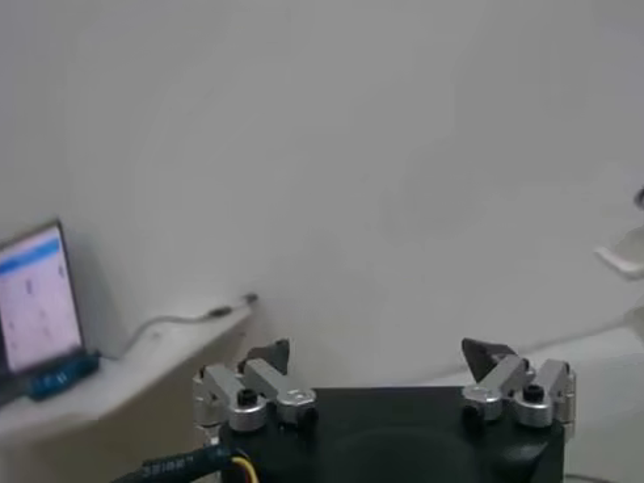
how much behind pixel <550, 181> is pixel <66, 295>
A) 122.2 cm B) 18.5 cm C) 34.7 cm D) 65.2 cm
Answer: B) 18.5 cm
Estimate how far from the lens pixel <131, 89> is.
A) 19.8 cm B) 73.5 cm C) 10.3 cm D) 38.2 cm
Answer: B) 73.5 cm
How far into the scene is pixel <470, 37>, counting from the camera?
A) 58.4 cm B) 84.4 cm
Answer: A) 58.4 cm
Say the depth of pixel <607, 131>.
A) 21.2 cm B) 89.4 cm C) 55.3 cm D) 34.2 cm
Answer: C) 55.3 cm
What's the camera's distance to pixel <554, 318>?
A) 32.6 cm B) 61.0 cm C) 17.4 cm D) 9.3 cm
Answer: B) 61.0 cm
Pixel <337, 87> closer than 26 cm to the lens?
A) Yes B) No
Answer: B) No
